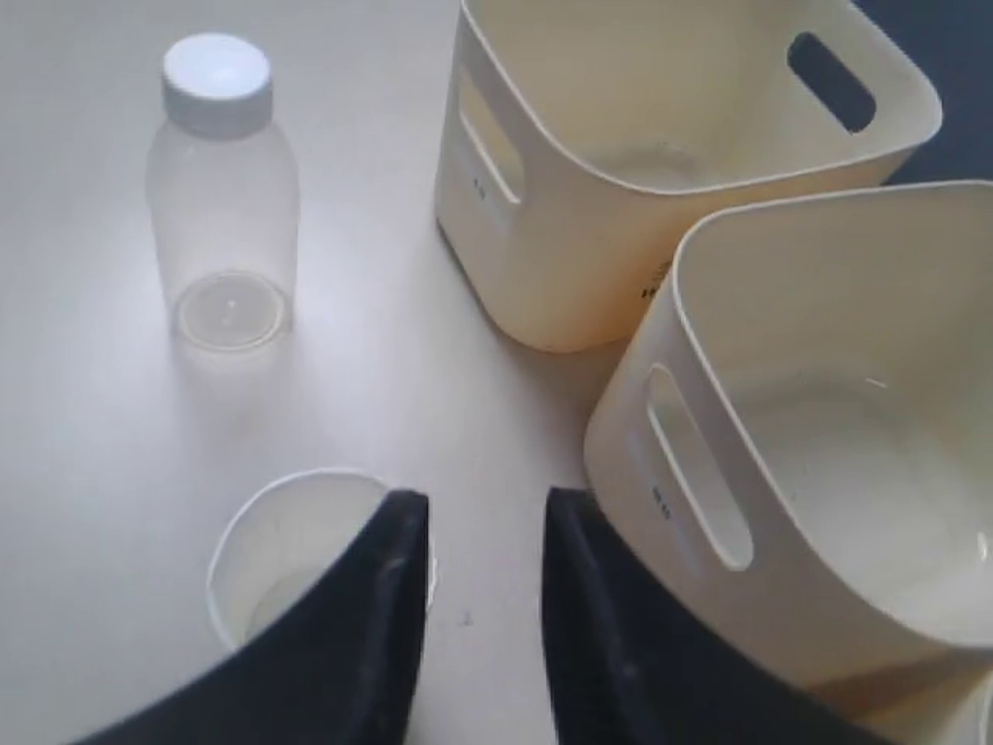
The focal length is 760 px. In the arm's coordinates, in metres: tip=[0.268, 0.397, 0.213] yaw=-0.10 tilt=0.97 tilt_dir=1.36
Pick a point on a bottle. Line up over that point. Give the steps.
Bottle: pixel (222, 166)
Where the gripper would land: (387, 740)
Gap right in the picture: about -0.084 m
Gap up in the picture: about 0.175 m
Picture right, in the arm's axes = (cos(yaw), sin(yaw)) = (cos(-0.10), sin(-0.10)) = (0.995, -0.100)
Picture up, in the arm's axes = (-sin(yaw), cos(yaw)) = (0.100, 0.995)
Move = gap right * picture right + gap up * picture up = -0.084 * (0.995, -0.100) + 0.175 * (0.100, 0.995) = (-0.066, 0.183) m
Target = tip + move = (0.268, 0.397) + (-0.066, 0.183) = (0.202, 0.580) m
Distance to move = sqrt((-0.066)^2 + 0.183^2) = 0.195 m
Lined up before the move (within 0.02 m)? 0.195 >= 0.02, so no
